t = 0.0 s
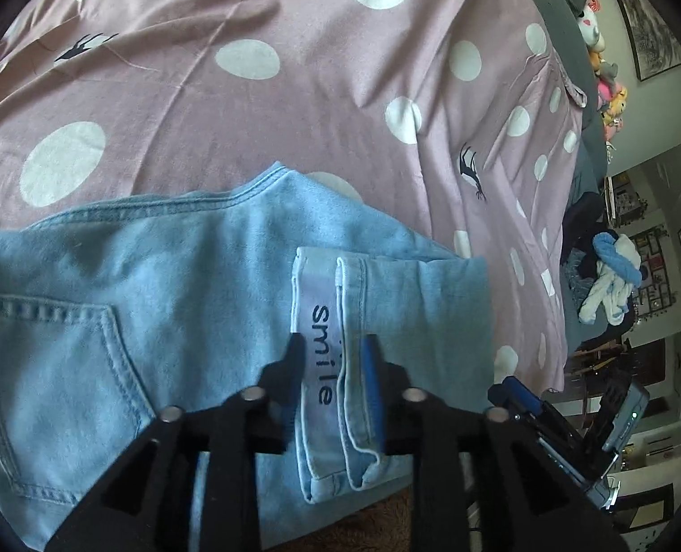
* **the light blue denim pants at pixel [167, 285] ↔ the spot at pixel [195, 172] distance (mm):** 80
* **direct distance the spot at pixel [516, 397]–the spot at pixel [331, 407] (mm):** 170
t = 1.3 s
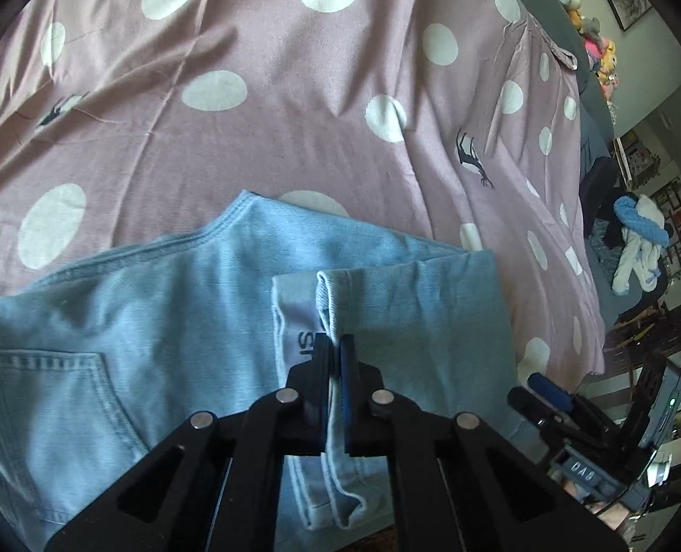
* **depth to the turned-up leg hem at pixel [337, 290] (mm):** 142
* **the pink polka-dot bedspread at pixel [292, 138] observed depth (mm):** 221
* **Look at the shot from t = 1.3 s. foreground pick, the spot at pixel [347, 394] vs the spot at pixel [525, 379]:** spot at pixel [347, 394]
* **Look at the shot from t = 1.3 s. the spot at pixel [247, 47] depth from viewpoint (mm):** 212
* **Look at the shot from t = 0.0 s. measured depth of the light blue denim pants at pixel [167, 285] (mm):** 108
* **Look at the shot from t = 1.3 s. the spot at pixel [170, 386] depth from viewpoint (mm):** 105
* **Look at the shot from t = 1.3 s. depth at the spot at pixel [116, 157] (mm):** 145
